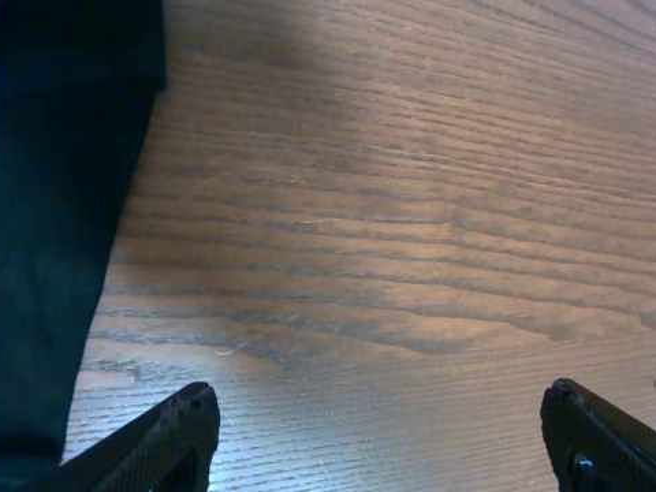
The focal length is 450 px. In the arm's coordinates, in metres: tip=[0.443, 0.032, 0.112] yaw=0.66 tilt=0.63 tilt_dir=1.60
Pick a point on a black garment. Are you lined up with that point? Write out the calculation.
Black garment: pixel (52, 63)
Where the gripper would land, going straight down: (276, 328)
Offset right in the picture ~ -0.089 m
Offset up in the picture ~ 0.107 m
Picture right, in the arm's axes = (cos(yaw), sin(yaw)) = (cos(0.66), sin(0.66)) = (0.790, 0.613)
Picture up, in the arm's axes = (-sin(yaw), cos(yaw)) = (-0.613, 0.790)
Move = offset right * picture right + offset up * picture up = -0.089 * (0.790, 0.613) + 0.107 * (-0.613, 0.790) = (-0.136, 0.030) m
Target = tip + move = (0.443, 0.032) + (-0.136, 0.030) = (0.307, 0.062) m
Distance to move = sqrt((-0.136)**2 + 0.030**2) = 0.139 m
Lined up (within 0.02 m)? 0.139 >= 0.02, so no
